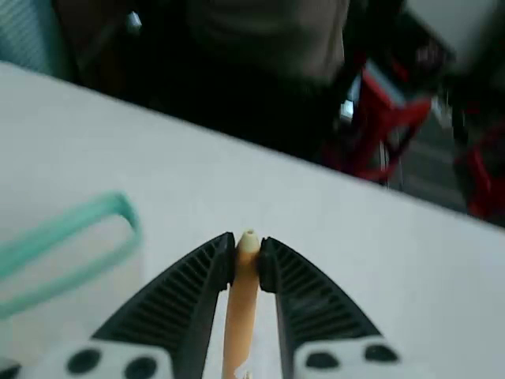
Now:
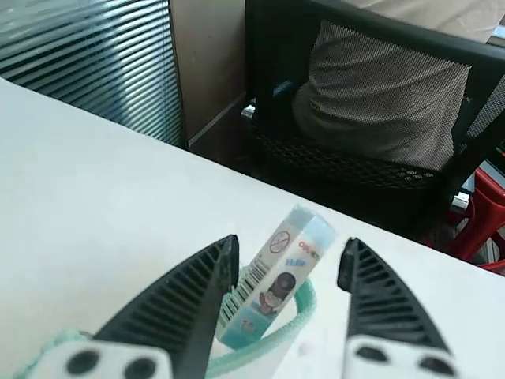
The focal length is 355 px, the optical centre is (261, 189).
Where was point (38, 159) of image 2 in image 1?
out of view
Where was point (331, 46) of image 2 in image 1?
out of view
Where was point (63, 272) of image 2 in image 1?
out of view
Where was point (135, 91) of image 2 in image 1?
out of view
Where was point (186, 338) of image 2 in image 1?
on the gripper
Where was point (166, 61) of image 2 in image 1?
out of view
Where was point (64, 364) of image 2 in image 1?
on the gripper
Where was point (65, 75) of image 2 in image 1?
out of view
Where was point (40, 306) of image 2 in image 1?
out of view
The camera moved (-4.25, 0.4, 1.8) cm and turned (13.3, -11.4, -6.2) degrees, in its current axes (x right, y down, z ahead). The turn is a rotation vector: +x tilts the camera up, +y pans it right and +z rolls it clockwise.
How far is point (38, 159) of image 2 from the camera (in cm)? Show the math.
Match in image 1: out of view, so can't triangulate
Depth ≈ 46.5 cm
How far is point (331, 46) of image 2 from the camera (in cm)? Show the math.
Match in image 1: out of view, so can't triangulate
Depth ≈ 68.1 cm
